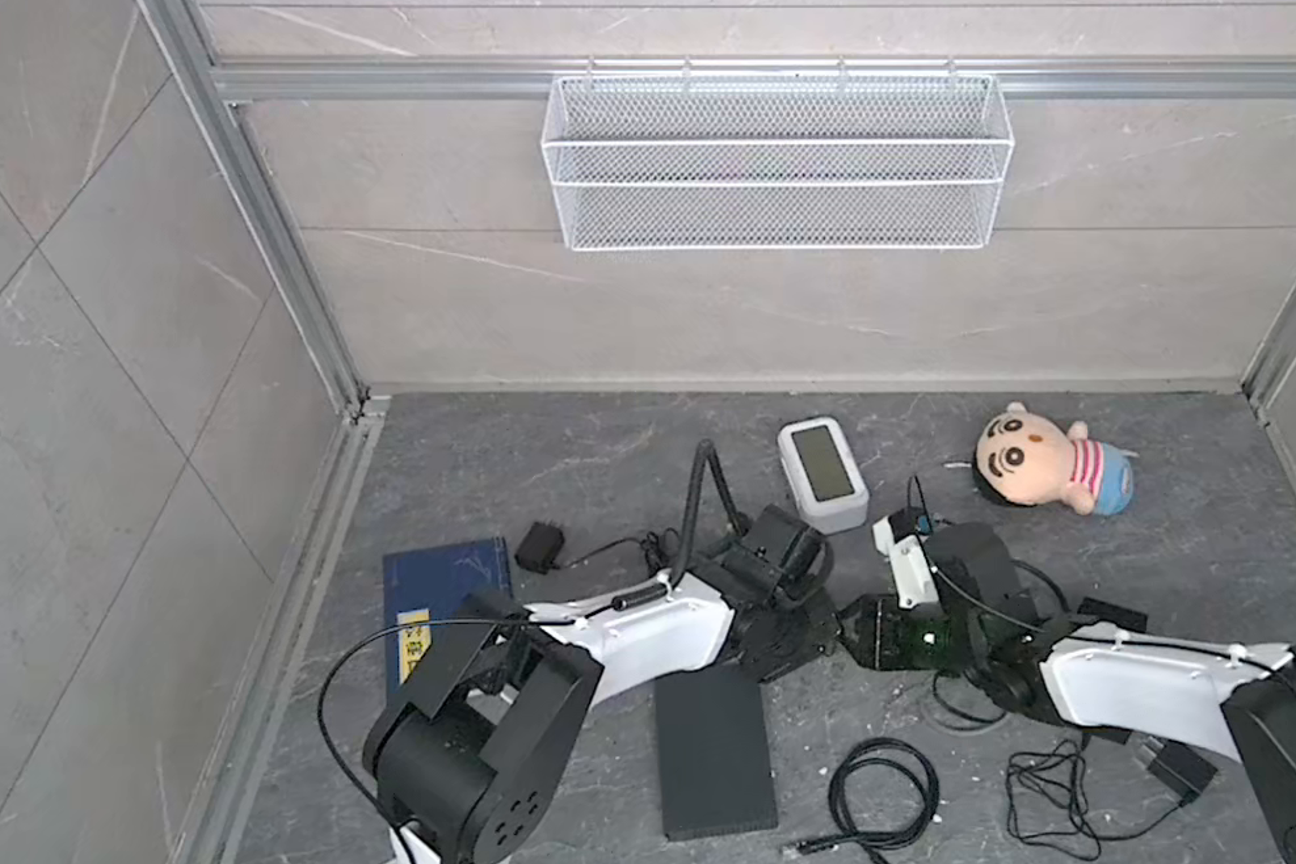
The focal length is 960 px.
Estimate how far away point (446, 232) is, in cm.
108.9
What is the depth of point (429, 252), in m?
1.105
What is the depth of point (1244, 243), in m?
1.112
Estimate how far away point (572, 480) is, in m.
1.145
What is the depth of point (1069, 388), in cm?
126.2
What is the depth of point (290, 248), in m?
1.076
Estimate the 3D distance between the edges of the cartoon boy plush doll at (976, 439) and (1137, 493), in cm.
18.2
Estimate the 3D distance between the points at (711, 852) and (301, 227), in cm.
82.0
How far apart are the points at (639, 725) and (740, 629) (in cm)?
27.9
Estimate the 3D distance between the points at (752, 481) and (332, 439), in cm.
56.4
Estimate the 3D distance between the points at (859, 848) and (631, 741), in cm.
23.9
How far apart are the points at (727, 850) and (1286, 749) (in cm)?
52.3
